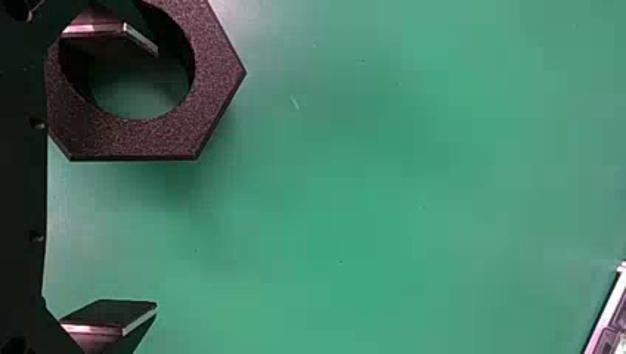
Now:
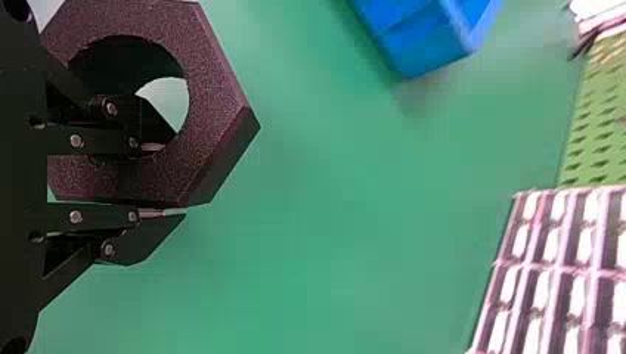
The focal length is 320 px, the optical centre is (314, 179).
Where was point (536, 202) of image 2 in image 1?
out of view
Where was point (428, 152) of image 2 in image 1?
[606, 26]
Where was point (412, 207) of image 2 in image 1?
[580, 97]
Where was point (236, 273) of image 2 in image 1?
[404, 163]
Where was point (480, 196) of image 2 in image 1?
out of view
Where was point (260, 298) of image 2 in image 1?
[426, 190]
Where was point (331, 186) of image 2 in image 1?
[495, 69]
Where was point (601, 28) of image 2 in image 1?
out of view
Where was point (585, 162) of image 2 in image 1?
out of view
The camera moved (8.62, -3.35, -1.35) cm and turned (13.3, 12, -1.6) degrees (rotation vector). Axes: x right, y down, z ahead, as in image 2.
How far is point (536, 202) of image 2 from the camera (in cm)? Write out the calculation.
Same point in image 1: out of view, so can't triangulate
Depth ≈ 56.9 cm
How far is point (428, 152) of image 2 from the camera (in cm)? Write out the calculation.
Same point in image 1: (606, 26)
Lens distortion: small
Without the rotation = (606, 26) rotated by (-13.3, -12, 1.6) degrees = (490, 130)
Shift in x = 490 - 428 = 62 px
Pixels from centre = 490 - 314 = 176 px
Depth = (focal length × move right - pixels from centre × move ahead) / shift = (320 × 8.62 - 176 × (-1.35)) / 62 = (2758.4 - (-237.6)) / 62 = 2996 / 62 = 48.3 cm
